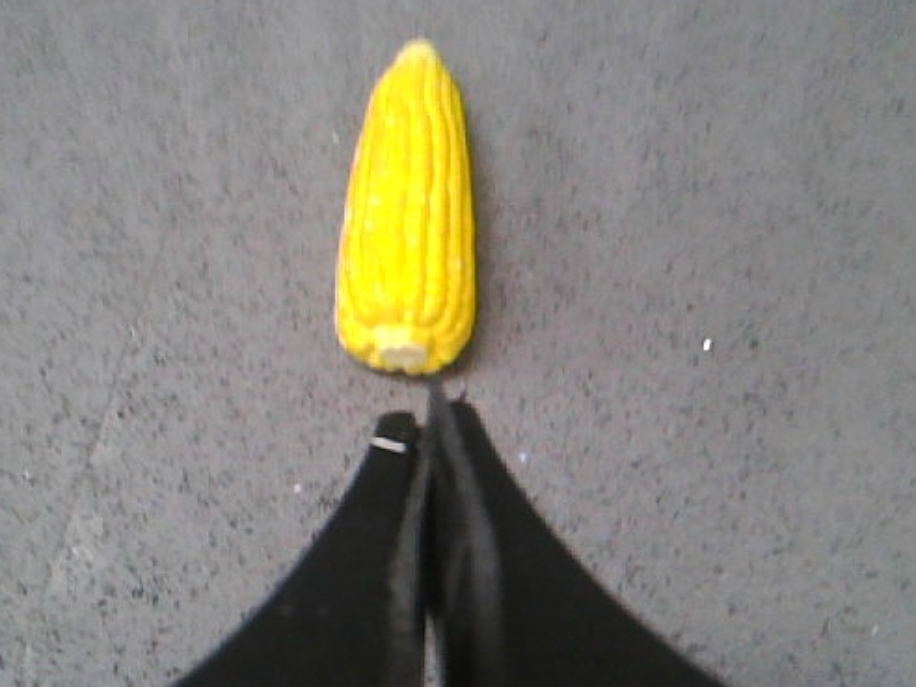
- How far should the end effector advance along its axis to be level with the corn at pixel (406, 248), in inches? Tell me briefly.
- 8.0in forward.
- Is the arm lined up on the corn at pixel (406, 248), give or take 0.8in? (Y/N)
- N
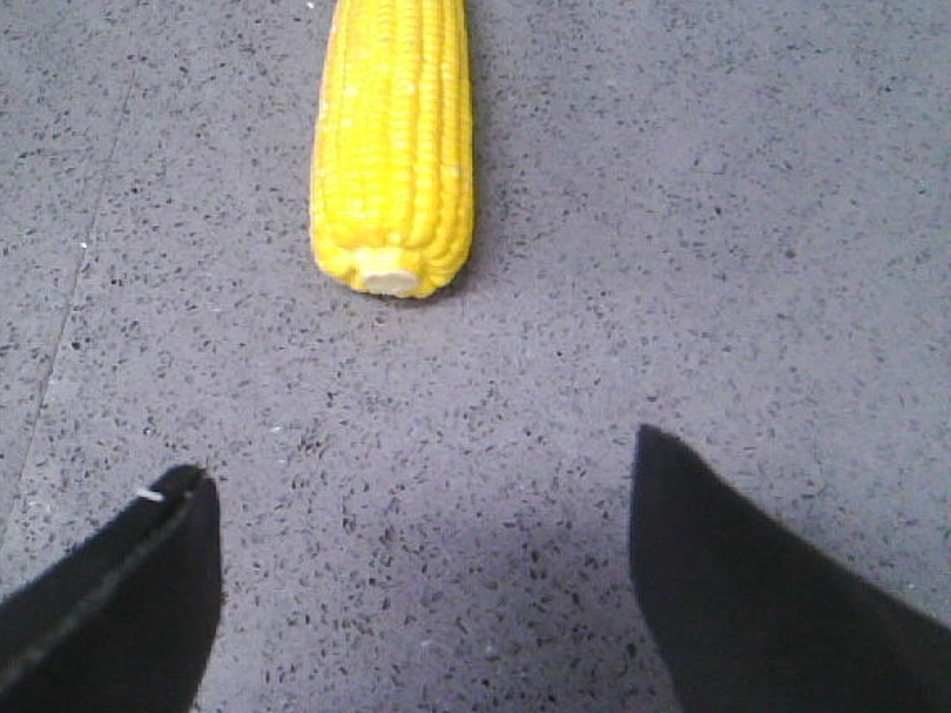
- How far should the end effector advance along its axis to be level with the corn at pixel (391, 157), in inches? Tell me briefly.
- 5.7in forward.
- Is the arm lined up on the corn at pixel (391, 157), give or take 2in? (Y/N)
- Y
